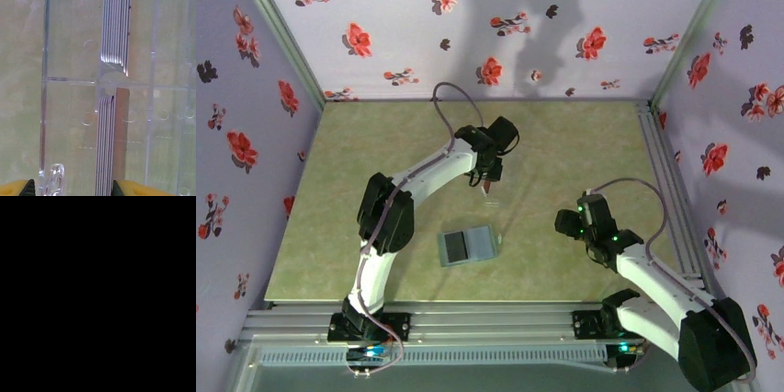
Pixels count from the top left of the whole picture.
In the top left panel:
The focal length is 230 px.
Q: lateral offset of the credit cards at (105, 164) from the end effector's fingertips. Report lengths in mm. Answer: From here, 13 millimetres to the right.
